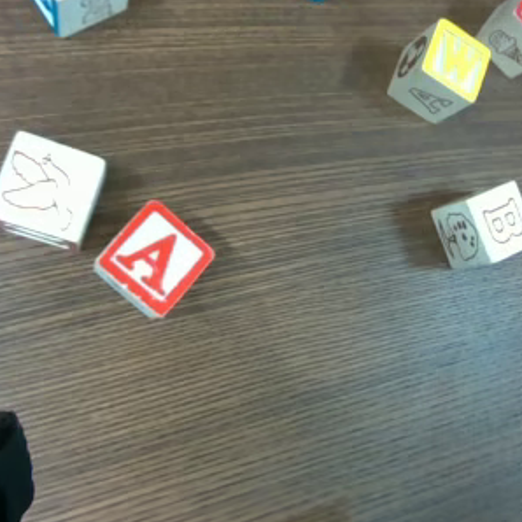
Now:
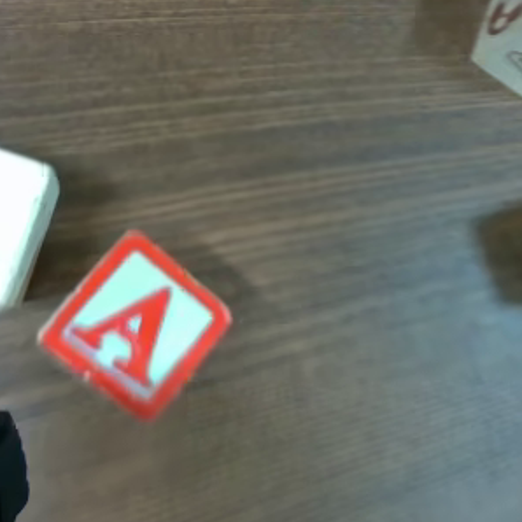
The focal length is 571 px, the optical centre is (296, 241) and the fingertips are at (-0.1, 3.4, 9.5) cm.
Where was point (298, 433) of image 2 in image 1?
[263, 348]
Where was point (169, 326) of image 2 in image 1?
[175, 257]
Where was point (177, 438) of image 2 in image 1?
[179, 346]
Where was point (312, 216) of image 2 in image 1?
[273, 200]
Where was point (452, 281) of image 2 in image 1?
[373, 248]
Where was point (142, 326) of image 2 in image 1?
[159, 257]
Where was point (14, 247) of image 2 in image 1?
[83, 208]
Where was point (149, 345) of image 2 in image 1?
[163, 268]
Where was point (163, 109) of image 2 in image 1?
[171, 128]
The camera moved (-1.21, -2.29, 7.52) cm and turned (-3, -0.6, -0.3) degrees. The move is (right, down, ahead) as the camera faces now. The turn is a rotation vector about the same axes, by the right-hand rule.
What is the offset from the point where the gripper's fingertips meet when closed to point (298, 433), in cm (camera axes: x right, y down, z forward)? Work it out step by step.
Match in image 1: (263, 348)
Lens distortion: small
With the camera's turn undone = (263, 348) rotated by (3, 0.6, 0.3) degrees = (269, 317)
Shift in y = 317 − 433 = -116 px
Pixels from centre = 317 − 241 = 76 px
Depth = (focal length × move down − pixels from centre × move ahead) ÷ shift = (571 × (-2.29) − 76 × 7.52) ÷ (-116) = (-1307.59 − 571.52) ÷ (-116) = -1879.11 ÷ (-116) = 16.2 cm
Right of the camera = (x − centre x) × depth ÷ focal length = (298 − 296) × 16.2 ÷ 571 = 0.1 cm
Down from the camera = (y − centre y) × depth ÷ focal length = (433 − 241) × 16.2 ÷ 571 = 5.4 cm
Offset = (right, down, depth) − fingertips = (0.1, 5.4, 16.2) − (-0.1, 3.4, 9.5) = (0.2, 2.0, 6.7) cm
If I closed now, would that point be between the fingertips? no
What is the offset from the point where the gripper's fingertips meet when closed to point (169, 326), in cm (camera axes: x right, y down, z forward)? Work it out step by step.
Match in image 1: (175, 257)
Lens distortion: small
With the camera's turn undone = (175, 257) rotated by (3, 0.6, 0.3) degrees = (181, 226)
Shift in y = 226 − 326 = -100 px
Pixels from centre = 226 − 241 = -15 px
Depth = (focal length × move down − pixels from centre × move ahead) ÷ shift = (571 × (-2.29) − (-15) × 7.52) ÷ (-100) = (-1307.59 − (-112.8)) ÷ (-100) = -1194.79 ÷ (-100) = 11.9 cm
Right of the camera = (x − centre x) × depth ÷ focal length = (169 − 296) × 11.9 ÷ 571 = -2.6 cm
Down from the camera = (y − centre y) × depth ÷ focal length = (326 − 241) × 11.9 ÷ 571 = 1.8 cm
Offset = (right, down, depth) − fingertips = (-2.6, 1.8, 11.9) − (-0.1, 3.4, 9.5) = (-2.5, -1.6, 2.4) cm
If I closed now, would that point be between the fingertips? no
